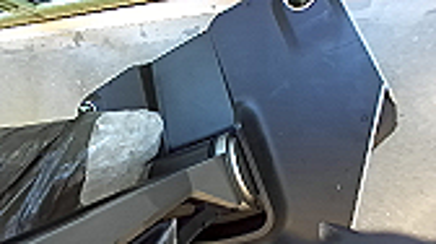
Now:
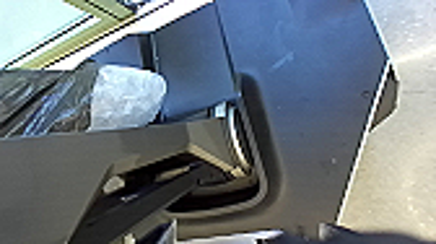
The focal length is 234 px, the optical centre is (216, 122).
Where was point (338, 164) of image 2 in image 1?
[343, 191]
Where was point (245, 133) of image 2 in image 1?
[247, 164]
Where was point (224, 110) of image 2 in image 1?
[224, 145]
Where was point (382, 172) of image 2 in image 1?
[392, 185]
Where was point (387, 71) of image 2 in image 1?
[383, 96]
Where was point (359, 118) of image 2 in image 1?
[359, 143]
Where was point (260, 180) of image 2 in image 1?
[266, 209]
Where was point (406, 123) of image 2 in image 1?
[411, 134]
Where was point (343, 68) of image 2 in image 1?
[340, 94]
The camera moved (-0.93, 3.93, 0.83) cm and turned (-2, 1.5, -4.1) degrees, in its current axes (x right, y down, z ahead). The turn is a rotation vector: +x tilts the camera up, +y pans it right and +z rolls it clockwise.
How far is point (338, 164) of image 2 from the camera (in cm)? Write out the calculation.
Match in image 1: (343, 191)
Lens distortion: small
Corrected for the turn = (343, 191) rotated by (2, -1.5, 4.1) degrees = (329, 190)
Disparity in y = 190 − 164 = 26 px
Pixels from centre = 190 − 122 = 68 px
Depth = (focal length × move down − pixels from centre × move ahead) ÷ disparity = (234 × 3.93 − 68 × 0.83) ÷ 26 = (919.62 − 56.44) ÷ 26 = 863.18 ÷ 26 = 33.2 cm
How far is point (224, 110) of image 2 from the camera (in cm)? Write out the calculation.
Match in image 1: (224, 145)
Lens distortion: small
Corrected for the turn = (224, 145) rotated by (2, -1.5, 4.1) degrees = (216, 137)
Disparity in y = 137 − 110 = 27 px
Pixels from centre = 137 − 122 = 15 px
Depth = (focal length × move down − pixels from centre × move ahead) ÷ disparity = (234 × 3.93 − 15 × 0.83) ÷ 27 = (919.62 − 12.45) ÷ 27 = 907.17 ÷ 27 = 33.6 cm
